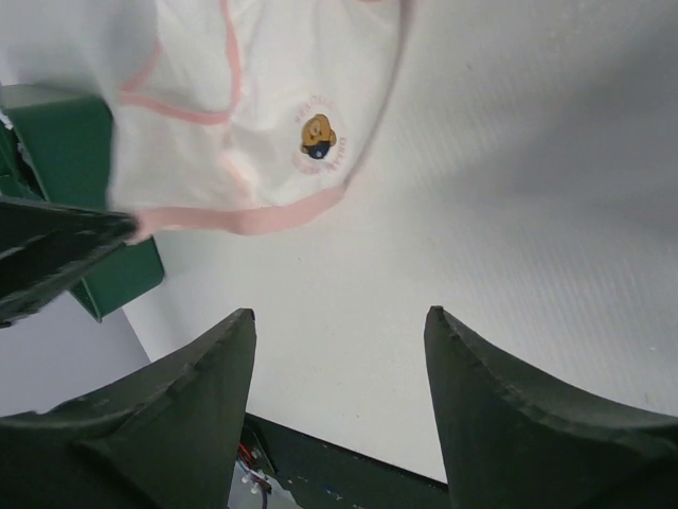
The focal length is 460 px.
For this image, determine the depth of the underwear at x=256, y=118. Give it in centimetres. Around 26.5 centimetres
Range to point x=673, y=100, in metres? Around 0.131 metres
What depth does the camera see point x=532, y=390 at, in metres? Around 0.079 metres
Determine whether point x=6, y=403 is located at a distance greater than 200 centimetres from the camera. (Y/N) N
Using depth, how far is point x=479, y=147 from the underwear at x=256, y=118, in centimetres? Around 13.8 centimetres
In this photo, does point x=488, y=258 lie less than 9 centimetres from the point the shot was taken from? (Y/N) N
